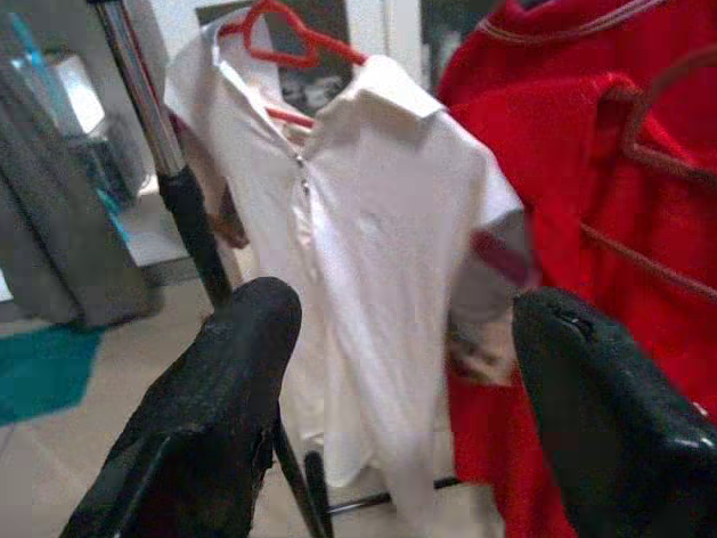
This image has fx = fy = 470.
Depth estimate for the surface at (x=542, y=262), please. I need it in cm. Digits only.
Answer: 28.8
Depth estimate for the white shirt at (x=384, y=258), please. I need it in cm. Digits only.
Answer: 30.8
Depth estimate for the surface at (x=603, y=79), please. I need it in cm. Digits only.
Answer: 24.4
